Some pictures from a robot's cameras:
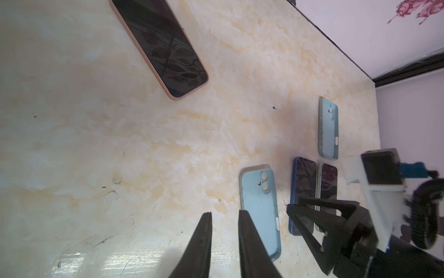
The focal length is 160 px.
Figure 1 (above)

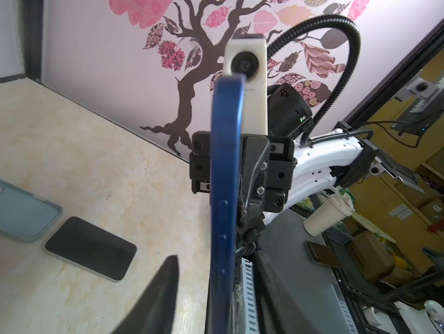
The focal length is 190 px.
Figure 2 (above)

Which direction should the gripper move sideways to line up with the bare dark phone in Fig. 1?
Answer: right
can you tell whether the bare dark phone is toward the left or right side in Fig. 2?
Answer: left
